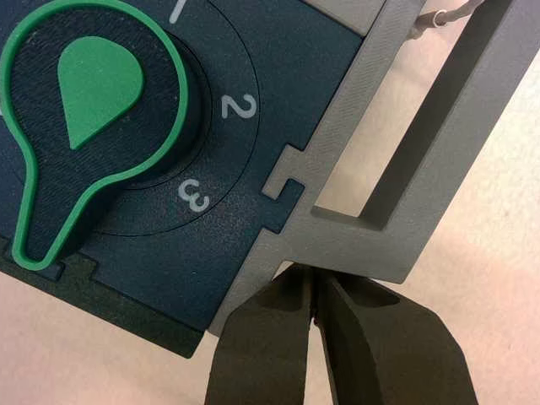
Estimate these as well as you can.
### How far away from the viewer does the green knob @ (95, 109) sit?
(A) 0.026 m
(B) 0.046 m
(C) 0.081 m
(C)

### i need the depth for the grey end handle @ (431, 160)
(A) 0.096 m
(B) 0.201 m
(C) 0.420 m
(A)

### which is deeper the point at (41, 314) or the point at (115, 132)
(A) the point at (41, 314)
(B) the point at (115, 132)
(A)

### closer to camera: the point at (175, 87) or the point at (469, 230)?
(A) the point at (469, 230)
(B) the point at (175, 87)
(B)

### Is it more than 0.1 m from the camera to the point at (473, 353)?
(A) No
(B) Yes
(B)

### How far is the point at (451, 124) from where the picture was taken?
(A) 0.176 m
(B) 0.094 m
(B)

